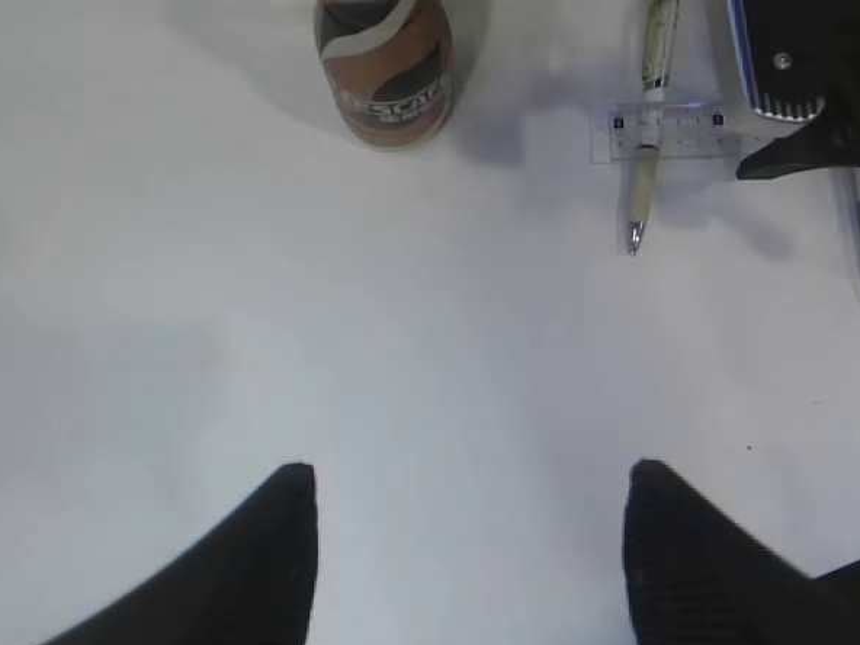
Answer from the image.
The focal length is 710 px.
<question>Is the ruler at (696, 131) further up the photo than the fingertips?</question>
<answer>yep</answer>
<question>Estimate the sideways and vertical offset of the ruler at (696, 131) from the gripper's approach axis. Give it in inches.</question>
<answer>4.6 inches to the right; 1.3 inches up</answer>
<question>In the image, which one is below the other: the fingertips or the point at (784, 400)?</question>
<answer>the fingertips</answer>
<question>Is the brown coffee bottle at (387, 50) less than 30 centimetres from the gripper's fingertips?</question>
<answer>yep</answer>
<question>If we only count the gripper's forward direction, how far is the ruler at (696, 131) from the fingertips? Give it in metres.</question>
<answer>approximately 0.278 metres</answer>
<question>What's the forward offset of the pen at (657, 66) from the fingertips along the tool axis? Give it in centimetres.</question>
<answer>approximately 28.9 centimetres</answer>
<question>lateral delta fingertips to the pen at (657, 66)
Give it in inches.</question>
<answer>3.8 inches to the right</answer>
